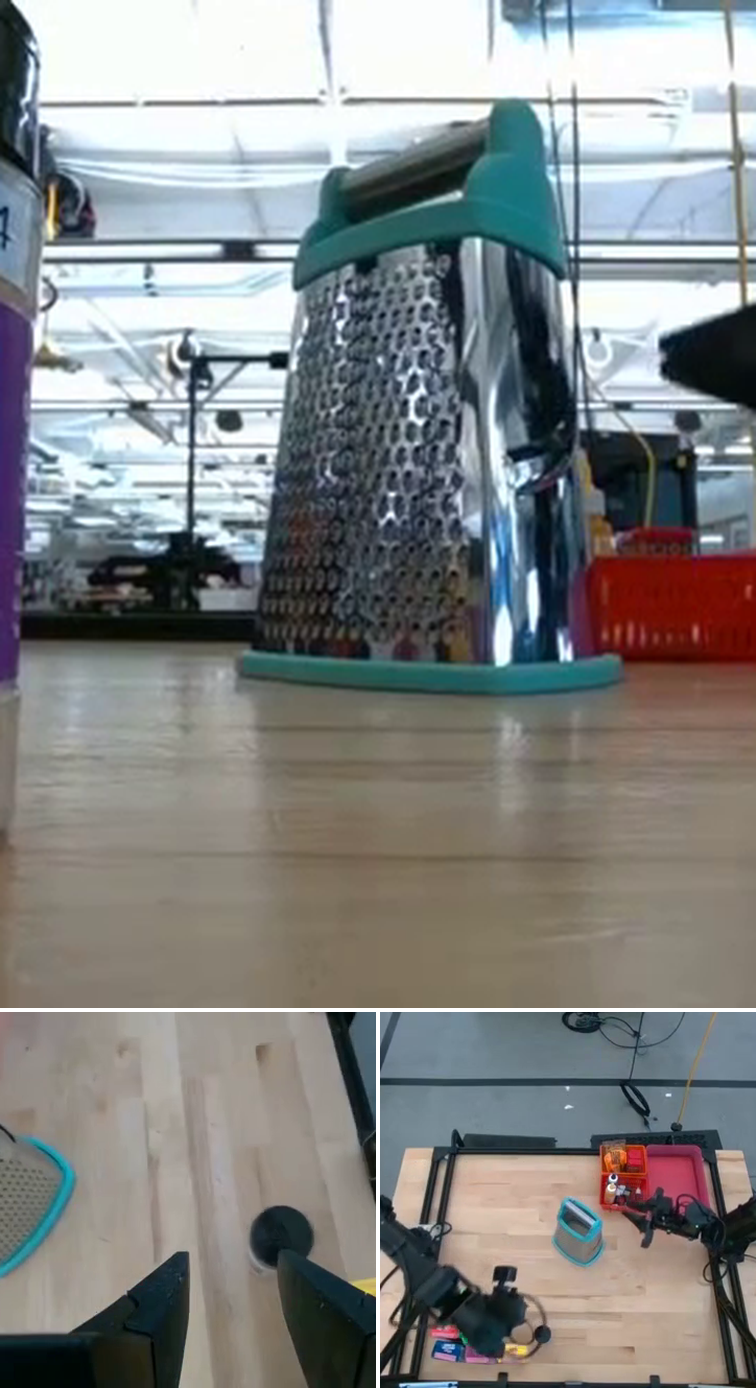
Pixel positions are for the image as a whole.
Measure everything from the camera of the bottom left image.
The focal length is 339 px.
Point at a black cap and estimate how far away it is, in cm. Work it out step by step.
Position in the image: (282, 1233)
Edge pixels: (250, 1245), (310, 1225)
Apparent size = sqrt((310 - 250)^2 + (1245 - 1225)^2) = 63 px
Actual size: about 4.4 cm
Distance = focal length * actual size / apparent size = 339 * 4.4 / 63 = 23.7 cm
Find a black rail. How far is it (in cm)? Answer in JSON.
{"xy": [354, 1084], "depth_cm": 38.2}
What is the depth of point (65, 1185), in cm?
37.6
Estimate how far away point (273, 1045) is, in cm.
40.6
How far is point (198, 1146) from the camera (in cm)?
38.1
